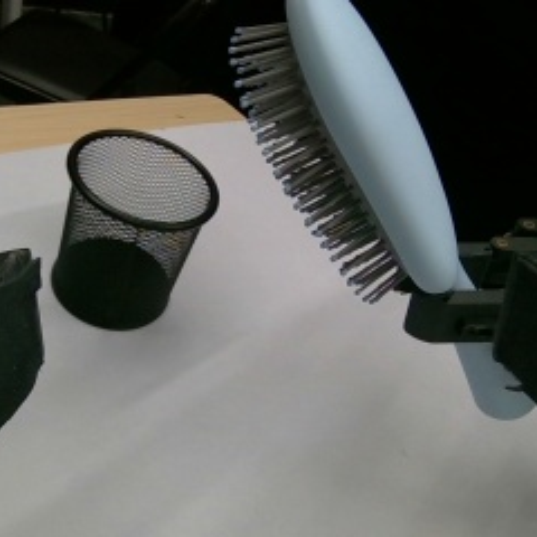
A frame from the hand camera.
Q: Please tell me how long the cup @ (144,195) is. (Unit: centimeters)
A: Lengthwise, the cup @ (144,195) comes in at around 12.8cm.
Q: Check whether the width of the cup @ (144,195) is under 4cm. Yes or no?
A: No.
Q: The cup @ (144,195) is how far from the camera? (Unit: centimeters)
A: The distance between the camera and the cup @ (144,195) comes out to 33.9cm.
